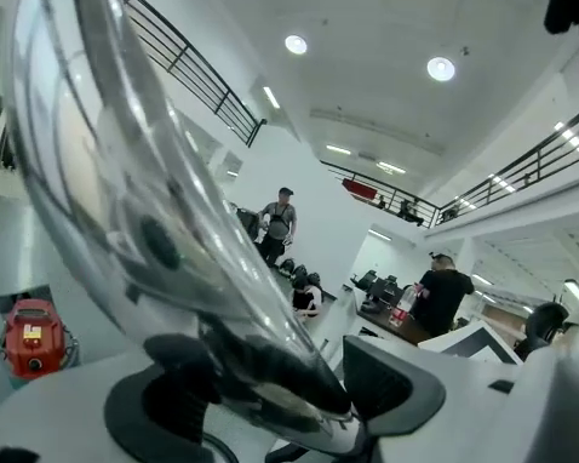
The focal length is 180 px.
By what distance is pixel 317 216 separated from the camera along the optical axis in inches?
176.25

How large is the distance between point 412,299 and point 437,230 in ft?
14.207

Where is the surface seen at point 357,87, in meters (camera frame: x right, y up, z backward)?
(2.086, 4.406, -4.723)

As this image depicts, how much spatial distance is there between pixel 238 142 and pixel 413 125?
18.346 feet

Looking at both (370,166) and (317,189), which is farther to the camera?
(370,166)

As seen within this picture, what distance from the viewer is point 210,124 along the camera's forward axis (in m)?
3.902

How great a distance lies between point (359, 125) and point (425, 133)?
2436mm

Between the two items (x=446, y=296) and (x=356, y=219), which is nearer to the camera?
(x=446, y=296)

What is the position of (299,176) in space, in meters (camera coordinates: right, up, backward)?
(0.271, 1.442, -4.721)

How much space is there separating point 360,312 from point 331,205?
3.600 m

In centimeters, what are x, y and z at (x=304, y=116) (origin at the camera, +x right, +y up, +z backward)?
(65.9, 485.7, -718.3)

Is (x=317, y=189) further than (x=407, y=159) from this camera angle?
No

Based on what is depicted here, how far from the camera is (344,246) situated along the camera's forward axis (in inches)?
167.80

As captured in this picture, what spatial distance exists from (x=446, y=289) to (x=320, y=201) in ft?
11.051

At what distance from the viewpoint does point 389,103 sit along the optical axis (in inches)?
186.33

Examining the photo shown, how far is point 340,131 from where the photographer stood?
7296 millimetres

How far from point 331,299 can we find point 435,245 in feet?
10.292

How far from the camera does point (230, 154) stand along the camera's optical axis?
4.996 m

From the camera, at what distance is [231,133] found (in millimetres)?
4626

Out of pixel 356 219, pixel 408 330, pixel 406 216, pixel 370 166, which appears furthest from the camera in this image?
pixel 370 166

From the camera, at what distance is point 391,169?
794.8 cm

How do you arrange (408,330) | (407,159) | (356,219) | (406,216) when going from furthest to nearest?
1. (407,159)
2. (406,216)
3. (356,219)
4. (408,330)

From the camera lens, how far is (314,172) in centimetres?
464.4
